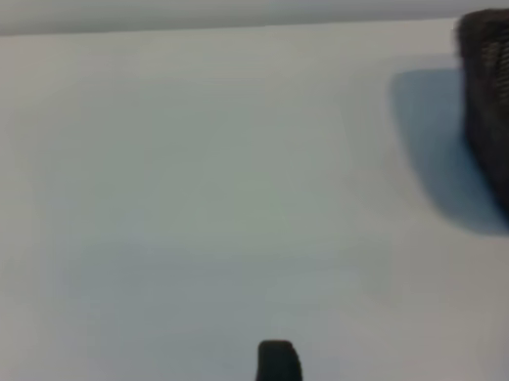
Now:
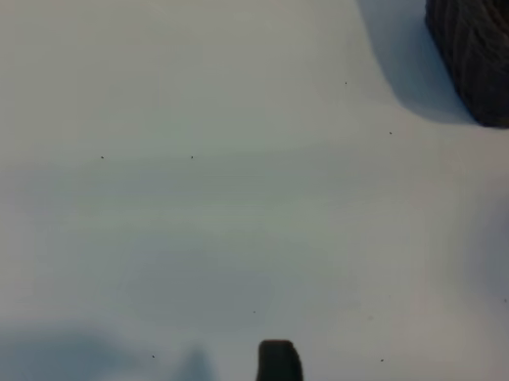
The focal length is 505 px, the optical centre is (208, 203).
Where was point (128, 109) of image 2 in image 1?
[143, 210]
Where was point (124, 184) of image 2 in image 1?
[135, 284]
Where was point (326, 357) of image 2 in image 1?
out of view
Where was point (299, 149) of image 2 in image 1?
[305, 254]
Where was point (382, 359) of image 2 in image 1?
out of view
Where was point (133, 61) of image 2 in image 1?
[150, 164]
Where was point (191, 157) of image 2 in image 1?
[200, 259]
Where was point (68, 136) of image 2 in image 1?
[84, 235]
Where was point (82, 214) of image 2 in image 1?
[93, 314]
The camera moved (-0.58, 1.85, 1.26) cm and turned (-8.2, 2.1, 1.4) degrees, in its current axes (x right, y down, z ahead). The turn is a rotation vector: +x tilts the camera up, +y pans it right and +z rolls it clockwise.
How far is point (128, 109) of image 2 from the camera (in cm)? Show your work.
In image 1: (143, 210)
Lens distortion: small
Without the rotation = (143, 210) rotated by (8.2, -2.1, -1.4) degrees = (123, 139)
Parallax in y = 139 − 109 = 30 px
Pixels from centre = 139 − 203 = -64 px
Depth = (focal length × move down − pixels from centre × move ahead) ÷ parallax = (505 × 1.85 − (-64) × 1.26) ÷ 30 = (934.25 − (-80.64)) ÷ 30 = 1014.89 ÷ 30 = 33.8 cm
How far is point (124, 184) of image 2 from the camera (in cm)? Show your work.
In image 1: (135, 284)
Lens distortion: small
Without the rotation = (135, 284) rotated by (8.2, -2.1, -1.4) degrees = (118, 213)
Parallax in y = 213 − 184 = 29 px
Pixels from centre = 213 − 203 = 10 px
Depth = (focal length × move down − pixels from centre × move ahead) ÷ parallax = (505 × 1.85 − 10 × 1.26) ÷ 29 = (934.25 − 12.6) ÷ 29 = 921.65 ÷ 29 = 31.8 cm
